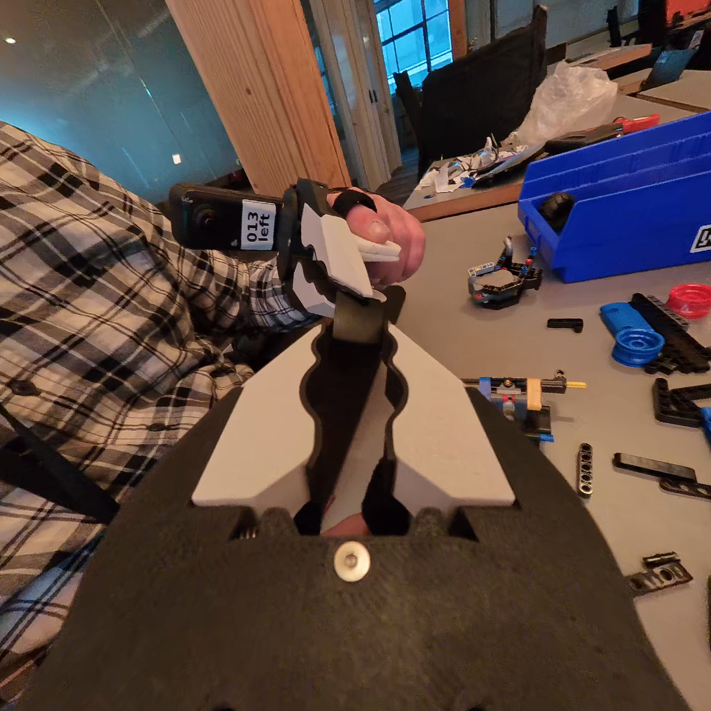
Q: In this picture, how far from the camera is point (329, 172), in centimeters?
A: 67.3 centimeters
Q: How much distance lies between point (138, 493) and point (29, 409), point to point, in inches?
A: 8.7 inches
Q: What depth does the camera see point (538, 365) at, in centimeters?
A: 29.5 centimeters
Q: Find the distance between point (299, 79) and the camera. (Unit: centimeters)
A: 57.6 centimeters
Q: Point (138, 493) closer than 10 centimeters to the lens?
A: yep
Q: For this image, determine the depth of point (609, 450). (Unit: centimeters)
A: 21.9 centimeters
